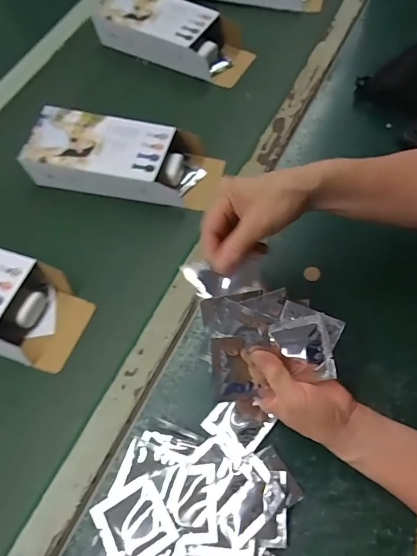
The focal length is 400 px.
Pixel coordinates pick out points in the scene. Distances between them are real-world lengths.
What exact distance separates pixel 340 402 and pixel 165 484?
0.194 m

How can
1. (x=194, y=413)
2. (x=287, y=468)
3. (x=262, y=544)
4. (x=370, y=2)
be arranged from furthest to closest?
(x=370, y=2), (x=194, y=413), (x=287, y=468), (x=262, y=544)

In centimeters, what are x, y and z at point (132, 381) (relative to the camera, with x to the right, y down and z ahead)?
(-8.2, 12.4, 45.9)

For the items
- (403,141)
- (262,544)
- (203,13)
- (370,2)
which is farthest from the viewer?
(370,2)

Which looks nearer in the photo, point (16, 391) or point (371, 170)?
point (371, 170)

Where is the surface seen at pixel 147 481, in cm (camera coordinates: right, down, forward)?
(-5.8, 21.0, 38.8)

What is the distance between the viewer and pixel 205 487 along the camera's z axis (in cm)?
37.5

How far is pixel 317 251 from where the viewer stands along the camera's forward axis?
0.571 meters

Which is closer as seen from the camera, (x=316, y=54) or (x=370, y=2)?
(x=316, y=54)

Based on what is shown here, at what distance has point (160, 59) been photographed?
0.730 meters

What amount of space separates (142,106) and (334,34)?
381 millimetres

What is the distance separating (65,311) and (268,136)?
390 mm

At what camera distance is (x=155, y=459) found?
1.301 feet

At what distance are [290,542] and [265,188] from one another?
0.348 meters

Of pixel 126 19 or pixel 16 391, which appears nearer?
pixel 16 391

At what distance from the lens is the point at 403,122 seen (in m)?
0.619

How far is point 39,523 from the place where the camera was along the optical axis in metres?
0.395

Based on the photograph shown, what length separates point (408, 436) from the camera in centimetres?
35.8

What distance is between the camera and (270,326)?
0.374 metres

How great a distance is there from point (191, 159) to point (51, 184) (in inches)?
7.95

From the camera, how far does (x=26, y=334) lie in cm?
50.7

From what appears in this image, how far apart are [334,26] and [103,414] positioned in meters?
0.787

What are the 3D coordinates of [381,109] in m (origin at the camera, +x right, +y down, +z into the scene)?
(0.285, -0.263, 0.642)
